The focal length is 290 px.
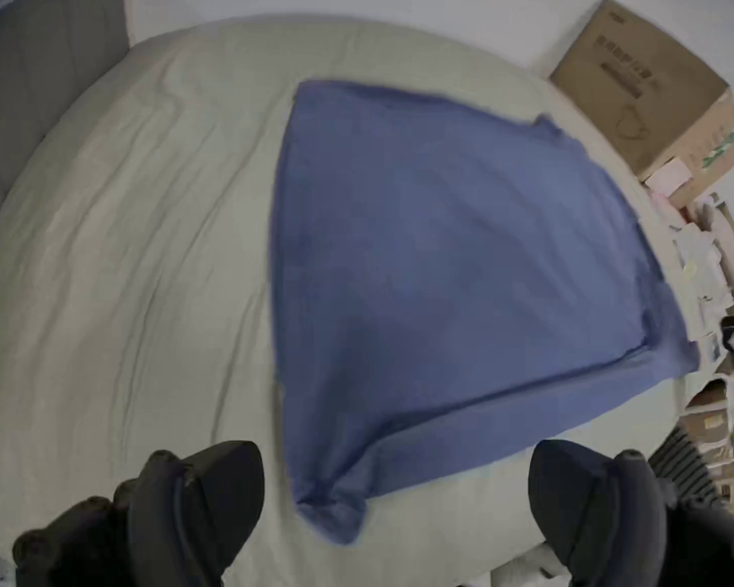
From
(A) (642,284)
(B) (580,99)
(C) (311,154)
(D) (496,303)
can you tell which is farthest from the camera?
(B) (580,99)

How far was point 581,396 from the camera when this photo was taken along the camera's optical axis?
0.211 metres

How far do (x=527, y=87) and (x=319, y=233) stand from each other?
2.600ft

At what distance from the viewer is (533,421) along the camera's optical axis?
0.194 metres

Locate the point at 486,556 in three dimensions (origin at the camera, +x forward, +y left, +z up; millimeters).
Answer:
(139, -83, -193)

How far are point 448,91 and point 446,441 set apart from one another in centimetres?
51.8

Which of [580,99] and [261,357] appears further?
[580,99]

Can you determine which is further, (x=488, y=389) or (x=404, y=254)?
(x=404, y=254)

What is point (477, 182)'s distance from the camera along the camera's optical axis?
302mm

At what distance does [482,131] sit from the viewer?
36.6cm

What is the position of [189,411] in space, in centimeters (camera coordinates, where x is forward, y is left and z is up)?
(15.4, 11.6, -7.2)

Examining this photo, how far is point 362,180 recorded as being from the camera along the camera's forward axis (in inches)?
10.40

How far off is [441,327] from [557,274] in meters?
0.166

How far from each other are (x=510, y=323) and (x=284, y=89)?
39.7 centimetres

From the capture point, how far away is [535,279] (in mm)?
258

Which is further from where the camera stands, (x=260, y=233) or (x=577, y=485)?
(x=260, y=233)

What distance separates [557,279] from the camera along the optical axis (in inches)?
10.47

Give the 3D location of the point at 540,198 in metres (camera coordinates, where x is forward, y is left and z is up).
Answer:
(0.323, -0.225, 0.130)

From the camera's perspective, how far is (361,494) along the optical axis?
0.500ft

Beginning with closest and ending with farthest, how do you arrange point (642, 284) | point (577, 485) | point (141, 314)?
point (577, 485), point (141, 314), point (642, 284)

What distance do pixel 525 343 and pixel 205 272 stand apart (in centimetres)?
26.6

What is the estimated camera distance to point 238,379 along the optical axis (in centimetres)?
17.0

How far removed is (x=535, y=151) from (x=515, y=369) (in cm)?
38.0
